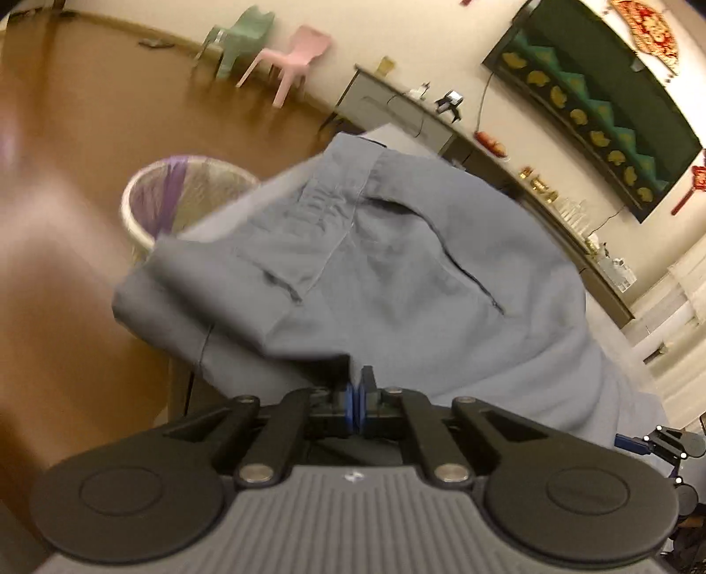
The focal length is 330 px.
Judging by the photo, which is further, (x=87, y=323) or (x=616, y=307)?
(x=616, y=307)

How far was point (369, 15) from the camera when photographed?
4.510 ft

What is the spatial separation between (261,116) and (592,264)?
6.328 feet

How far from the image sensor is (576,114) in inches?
50.00

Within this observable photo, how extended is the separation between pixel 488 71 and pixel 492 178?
2.079 ft

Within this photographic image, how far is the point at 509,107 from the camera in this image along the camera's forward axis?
147.5 centimetres

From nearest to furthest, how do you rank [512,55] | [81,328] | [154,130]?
[81,328]
[154,130]
[512,55]

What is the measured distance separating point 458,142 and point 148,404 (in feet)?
5.88

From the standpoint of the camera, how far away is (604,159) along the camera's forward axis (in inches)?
52.71

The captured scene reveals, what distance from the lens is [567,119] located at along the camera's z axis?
131.5cm

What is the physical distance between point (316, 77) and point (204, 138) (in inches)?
41.19

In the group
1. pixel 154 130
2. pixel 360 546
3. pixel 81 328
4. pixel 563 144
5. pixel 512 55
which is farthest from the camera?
pixel 563 144

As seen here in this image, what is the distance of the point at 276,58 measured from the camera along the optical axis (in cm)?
143.6

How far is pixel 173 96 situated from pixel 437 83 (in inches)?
54.79

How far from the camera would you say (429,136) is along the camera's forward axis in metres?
1.45

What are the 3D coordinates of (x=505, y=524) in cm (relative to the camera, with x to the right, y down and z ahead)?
(2.7, 4.1, 4.5)

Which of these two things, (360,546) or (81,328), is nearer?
(360,546)

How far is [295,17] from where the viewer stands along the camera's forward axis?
1.47 metres

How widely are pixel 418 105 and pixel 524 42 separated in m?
0.74

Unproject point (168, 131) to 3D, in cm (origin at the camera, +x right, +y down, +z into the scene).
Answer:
(-70.4, -62.9, 98.5)

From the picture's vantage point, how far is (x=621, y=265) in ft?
5.34

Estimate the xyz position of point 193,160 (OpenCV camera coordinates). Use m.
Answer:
(-0.285, -0.245, 0.499)

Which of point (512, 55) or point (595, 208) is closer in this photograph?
point (512, 55)
